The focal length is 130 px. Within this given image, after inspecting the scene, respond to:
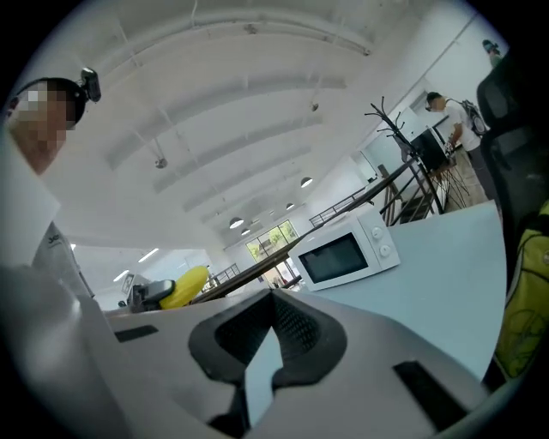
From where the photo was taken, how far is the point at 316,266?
55.9cm

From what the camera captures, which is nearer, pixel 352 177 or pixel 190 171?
pixel 190 171

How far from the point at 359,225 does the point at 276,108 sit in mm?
3460

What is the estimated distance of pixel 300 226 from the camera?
7.71 metres

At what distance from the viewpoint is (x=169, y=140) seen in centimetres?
179.6

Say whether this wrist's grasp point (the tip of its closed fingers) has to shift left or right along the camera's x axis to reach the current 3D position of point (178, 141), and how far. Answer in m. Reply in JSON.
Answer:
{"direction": "left", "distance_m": 1.866}

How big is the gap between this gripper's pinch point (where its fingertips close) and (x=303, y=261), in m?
0.52

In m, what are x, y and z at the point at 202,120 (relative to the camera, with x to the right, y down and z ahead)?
(-1.361, -1.936, 1.880)

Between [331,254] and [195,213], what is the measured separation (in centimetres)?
521.8

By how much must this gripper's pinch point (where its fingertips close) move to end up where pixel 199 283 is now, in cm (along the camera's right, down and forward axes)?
(-12.1, 5.0, 8.6)

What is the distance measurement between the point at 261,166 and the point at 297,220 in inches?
167.46

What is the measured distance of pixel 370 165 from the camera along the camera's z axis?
4.39 metres

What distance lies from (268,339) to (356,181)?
17.531 feet

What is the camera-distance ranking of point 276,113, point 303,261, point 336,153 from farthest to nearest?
point 336,153 > point 276,113 > point 303,261

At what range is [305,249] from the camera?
56.7cm

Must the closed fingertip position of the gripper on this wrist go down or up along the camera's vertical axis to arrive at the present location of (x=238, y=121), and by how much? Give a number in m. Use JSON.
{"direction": "up", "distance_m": 2.300}

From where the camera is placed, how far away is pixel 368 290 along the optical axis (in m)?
0.38

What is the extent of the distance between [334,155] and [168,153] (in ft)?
17.18

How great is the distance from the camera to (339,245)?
48.0 cm

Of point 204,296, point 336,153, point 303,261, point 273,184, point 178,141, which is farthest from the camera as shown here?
point 273,184

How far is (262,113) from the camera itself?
8.136ft

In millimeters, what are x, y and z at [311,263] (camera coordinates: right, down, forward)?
(171, 186, 567)

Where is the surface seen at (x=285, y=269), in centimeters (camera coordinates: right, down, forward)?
(71.8, 307.5, 827.9)

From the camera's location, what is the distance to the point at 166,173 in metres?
2.43

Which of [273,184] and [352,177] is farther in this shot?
[273,184]

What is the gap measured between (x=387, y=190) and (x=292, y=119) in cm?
332.9

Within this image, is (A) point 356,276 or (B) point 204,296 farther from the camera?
(B) point 204,296
